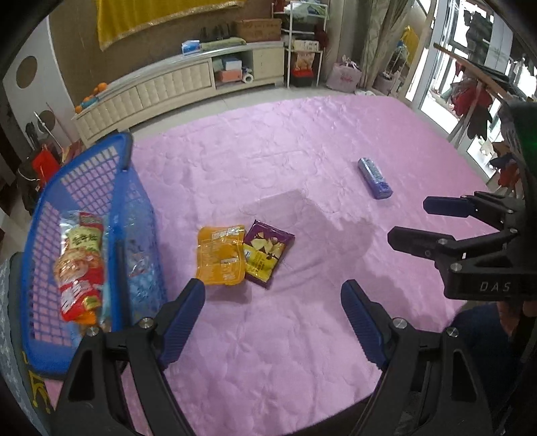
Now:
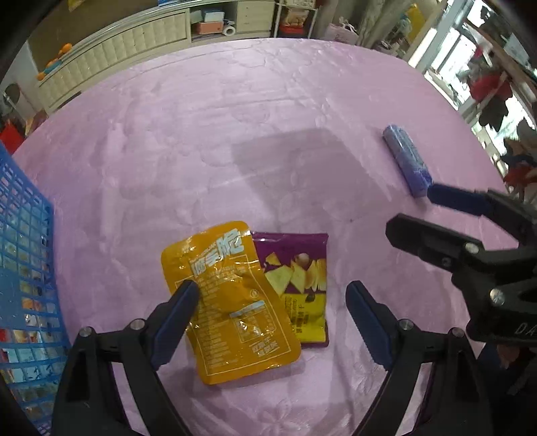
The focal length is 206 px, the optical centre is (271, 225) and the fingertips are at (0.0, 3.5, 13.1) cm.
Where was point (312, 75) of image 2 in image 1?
[313, 130]
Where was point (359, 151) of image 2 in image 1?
[340, 178]
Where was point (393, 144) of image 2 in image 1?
[363, 169]
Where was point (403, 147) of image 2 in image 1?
[369, 170]
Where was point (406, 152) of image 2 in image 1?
[371, 173]
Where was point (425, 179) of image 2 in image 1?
[382, 187]
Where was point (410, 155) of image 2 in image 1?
[373, 174]
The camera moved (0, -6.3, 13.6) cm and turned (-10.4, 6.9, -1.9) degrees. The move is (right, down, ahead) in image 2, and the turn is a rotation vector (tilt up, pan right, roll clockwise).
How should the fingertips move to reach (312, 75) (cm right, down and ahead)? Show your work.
In image 1: (313, 130)
Lens distortion: too large to triangulate
Depth by eye ≈ 19.2 cm
Right of the camera ≈ 4.8 cm
Down from the camera ≈ -17.7 cm
Offset = (right, down, depth) - fingertips = (4.8, -17.7, 19.2) - (0.0, 3.5, 13.1) = (4.8, -21.2, 6.1) cm
Between the fingers? no
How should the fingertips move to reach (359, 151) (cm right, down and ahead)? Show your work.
In image 1: (340, 178)
Lens distortion: too large to triangulate
Depth by eye ≈ 15.4 cm
Right of the camera ≈ 7.4 cm
Down from the camera ≈ -6.2 cm
Offset = (right, down, depth) - fingertips = (7.4, -6.2, 15.4) - (0.0, 3.5, 13.1) = (7.4, -9.7, 2.3) cm
Between the fingers? no
